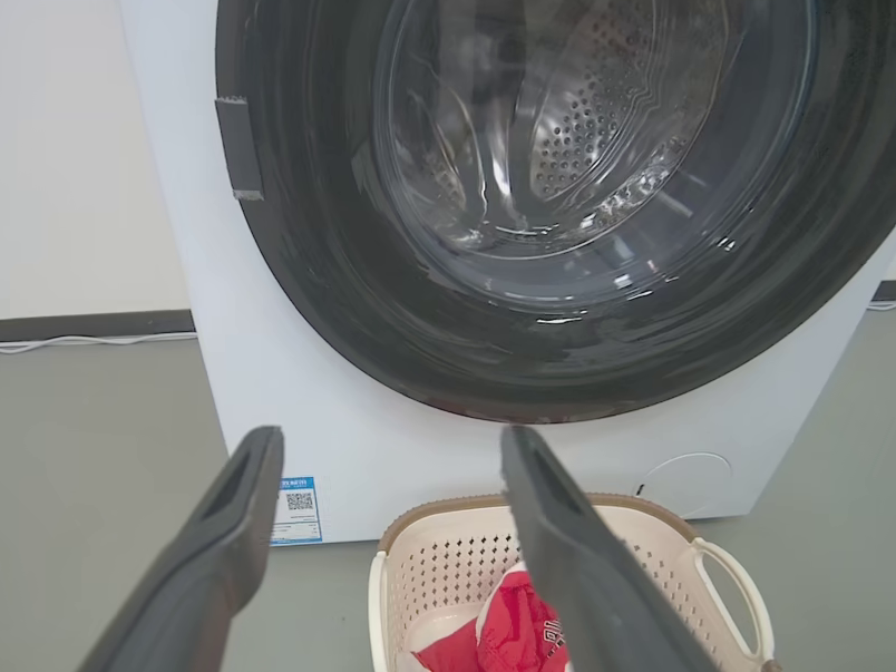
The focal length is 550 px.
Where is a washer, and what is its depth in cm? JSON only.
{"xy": [543, 186], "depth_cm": 46.7}
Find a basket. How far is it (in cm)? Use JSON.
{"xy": [449, 548], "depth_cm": 53.5}
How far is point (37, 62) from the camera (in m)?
0.811
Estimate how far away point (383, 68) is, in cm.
37.3
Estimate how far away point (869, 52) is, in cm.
34.6
